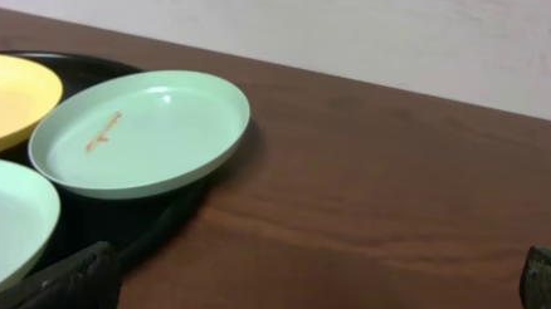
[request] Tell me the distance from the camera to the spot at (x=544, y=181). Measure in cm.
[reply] 43.7 cm
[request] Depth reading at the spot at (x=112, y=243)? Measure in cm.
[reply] 30.5 cm
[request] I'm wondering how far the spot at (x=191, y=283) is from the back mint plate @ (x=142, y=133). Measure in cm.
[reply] 17.1 cm
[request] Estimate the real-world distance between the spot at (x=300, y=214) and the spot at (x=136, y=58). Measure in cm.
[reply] 35.0 cm
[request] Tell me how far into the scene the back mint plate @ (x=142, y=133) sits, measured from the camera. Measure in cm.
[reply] 40.1 cm
